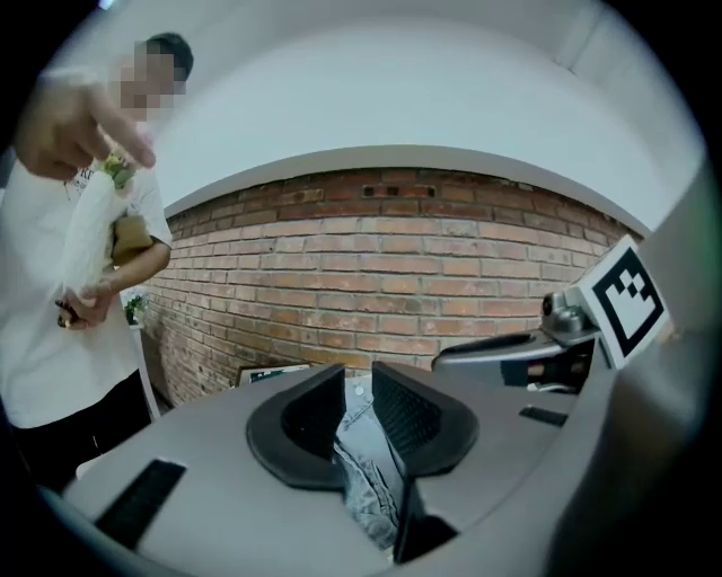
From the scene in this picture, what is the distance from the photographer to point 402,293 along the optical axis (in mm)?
477

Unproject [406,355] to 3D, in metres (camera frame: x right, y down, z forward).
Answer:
(0.138, 0.207, 0.467)

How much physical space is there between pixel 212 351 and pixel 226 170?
759 mm

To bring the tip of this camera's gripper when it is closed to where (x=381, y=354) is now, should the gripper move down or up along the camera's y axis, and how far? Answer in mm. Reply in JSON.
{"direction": "down", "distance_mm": 153}

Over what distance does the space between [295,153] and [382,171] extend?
27.9cm

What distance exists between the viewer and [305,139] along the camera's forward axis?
15.36 inches

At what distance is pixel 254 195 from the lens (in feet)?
1.915

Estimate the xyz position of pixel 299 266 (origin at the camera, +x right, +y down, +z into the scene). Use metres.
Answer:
(-0.196, -0.061, 0.536)

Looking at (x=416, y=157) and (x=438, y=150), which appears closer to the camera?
(x=438, y=150)

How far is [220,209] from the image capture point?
621 millimetres

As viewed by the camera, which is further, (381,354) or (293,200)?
(293,200)

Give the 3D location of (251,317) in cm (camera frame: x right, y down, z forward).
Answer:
(-40.5, 12.0, 56.8)

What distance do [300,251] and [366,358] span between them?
15.70 inches

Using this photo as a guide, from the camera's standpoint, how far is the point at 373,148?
36.7 cm

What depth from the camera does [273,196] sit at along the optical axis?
1.855 ft

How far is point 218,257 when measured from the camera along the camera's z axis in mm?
611

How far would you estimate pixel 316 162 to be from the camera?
0.433m

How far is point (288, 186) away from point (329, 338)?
1.854 ft

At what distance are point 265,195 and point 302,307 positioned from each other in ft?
1.524

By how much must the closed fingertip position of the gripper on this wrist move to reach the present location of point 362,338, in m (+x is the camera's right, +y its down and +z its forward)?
(0.002, 0.106, 0.382)

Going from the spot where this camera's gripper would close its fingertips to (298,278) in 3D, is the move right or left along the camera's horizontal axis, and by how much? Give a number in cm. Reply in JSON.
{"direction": "left", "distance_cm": 20.7}

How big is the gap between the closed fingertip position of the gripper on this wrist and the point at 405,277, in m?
0.394

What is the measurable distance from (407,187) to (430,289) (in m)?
0.323

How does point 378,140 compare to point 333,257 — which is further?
point 333,257

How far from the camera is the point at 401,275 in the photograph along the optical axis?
480 millimetres
